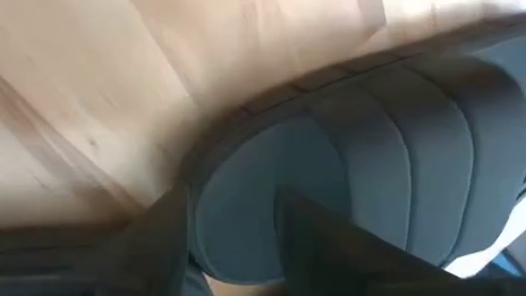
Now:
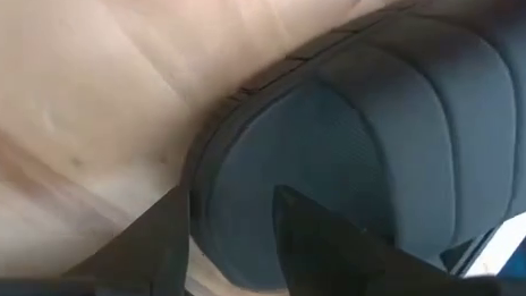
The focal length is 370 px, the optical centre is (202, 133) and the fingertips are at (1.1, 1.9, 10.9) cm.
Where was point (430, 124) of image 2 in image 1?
[396, 173]
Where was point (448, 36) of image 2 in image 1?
[429, 96]
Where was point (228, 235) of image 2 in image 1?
[211, 232]
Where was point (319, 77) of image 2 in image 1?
[311, 111]
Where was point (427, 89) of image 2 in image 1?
[400, 141]
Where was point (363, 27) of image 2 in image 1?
[361, 70]
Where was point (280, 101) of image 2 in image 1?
[273, 128]
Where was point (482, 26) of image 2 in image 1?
[456, 94]
